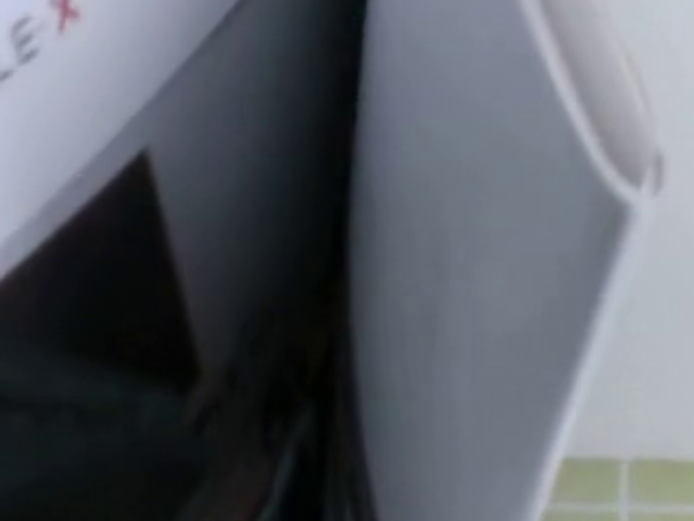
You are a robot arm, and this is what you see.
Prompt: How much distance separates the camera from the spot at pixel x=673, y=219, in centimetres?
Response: Approximately 38.9 centimetres.

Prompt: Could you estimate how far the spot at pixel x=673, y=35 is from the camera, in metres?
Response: Close to 0.351 metres.

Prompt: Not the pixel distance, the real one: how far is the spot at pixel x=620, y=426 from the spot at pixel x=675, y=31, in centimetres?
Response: About 15.1 centimetres.

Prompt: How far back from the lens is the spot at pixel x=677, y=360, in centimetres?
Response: Somewhere near 42.6 centimetres.

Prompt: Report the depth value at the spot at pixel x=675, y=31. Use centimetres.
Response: Maybe 35.0 centimetres.

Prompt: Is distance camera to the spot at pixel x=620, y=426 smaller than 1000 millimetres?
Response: Yes

